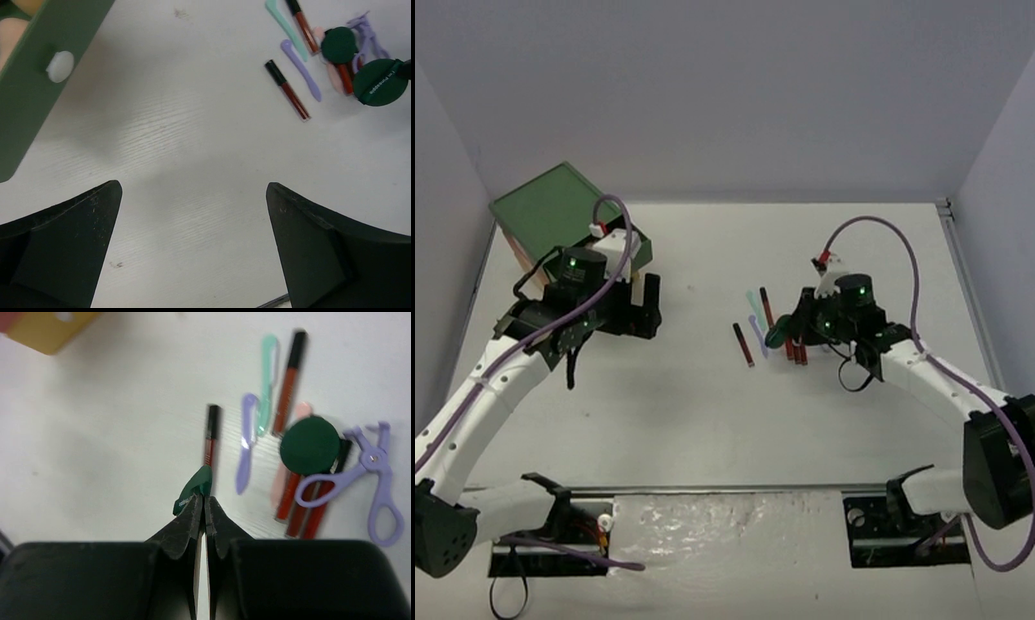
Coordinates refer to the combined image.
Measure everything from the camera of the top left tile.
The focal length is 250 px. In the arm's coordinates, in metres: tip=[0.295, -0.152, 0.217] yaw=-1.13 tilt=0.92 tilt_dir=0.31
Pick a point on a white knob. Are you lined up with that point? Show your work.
White knob: pixel (61, 65)
Spot straight below the gripper: (175, 173)
Error right in the picture ≈ -0.081 m
Error up in the picture ≈ 0.074 m
Picture right, in the arm's axes = (cos(yaw), sin(yaw)) = (cos(-1.13), sin(-1.13)) = (0.427, -0.904)
Picture up, in the arm's axes = (-sin(yaw), cos(yaw)) = (0.904, 0.427)
Move = error right × picture right + error up × picture up = -0.081 × (0.427, -0.904) + 0.074 × (0.904, 0.427) = (0.032, 0.105) m
Goal = tip + move = (0.295, -0.152) + (0.032, 0.105) = (0.327, -0.047) m
Length of the move = √(0.032² + 0.105²) = 0.110 m
Lined up (within 0.02 m)? 0.110 ≥ 0.02, so no
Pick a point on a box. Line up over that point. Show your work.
Box: pixel (38, 83)
Spot straight below the gripper: (175, 173)
Error right in the picture ≈ -0.094 m
Error up in the picture ≈ 0.062 m
Picture right, in the arm's axes = (cos(yaw), sin(yaw)) = (cos(-1.13), sin(-1.13)) = (0.427, -0.904)
Picture up, in the arm's axes = (-sin(yaw), cos(yaw)) = (0.904, 0.427)
Move = error right × picture right + error up × picture up = -0.094 × (0.427, -0.904) + 0.062 × (0.904, 0.427) = (0.016, 0.111) m
Goal = tip + move = (0.295, -0.152) + (0.016, 0.111) = (0.311, -0.041) m
Length of the move = √(0.016² + 0.111²) = 0.112 m
Already lined up (within 0.02 m)? 0.112 ≥ 0.02, so no
